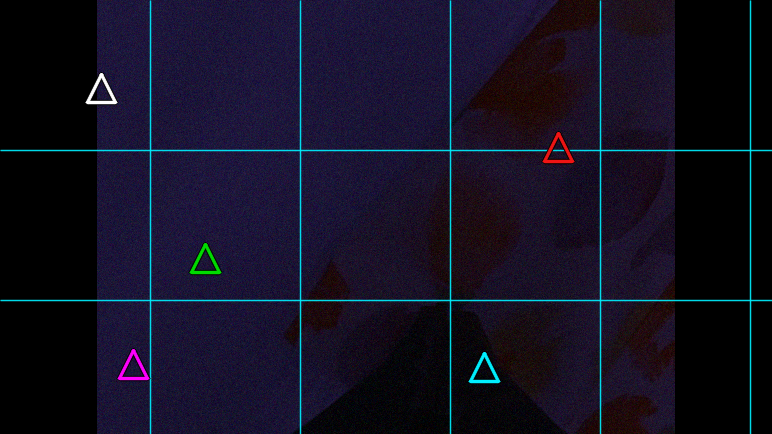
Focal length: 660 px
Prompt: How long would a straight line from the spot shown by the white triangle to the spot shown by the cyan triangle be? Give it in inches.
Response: 4.4 inches

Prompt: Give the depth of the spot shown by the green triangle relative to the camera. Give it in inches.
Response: 6.3 inches

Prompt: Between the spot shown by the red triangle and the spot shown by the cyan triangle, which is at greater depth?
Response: the spot shown by the red triangle

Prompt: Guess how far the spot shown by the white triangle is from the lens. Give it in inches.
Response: 6.3 inches

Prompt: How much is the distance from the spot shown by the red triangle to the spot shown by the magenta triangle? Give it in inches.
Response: 4.4 inches

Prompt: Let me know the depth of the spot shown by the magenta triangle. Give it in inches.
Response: 6.5 inches

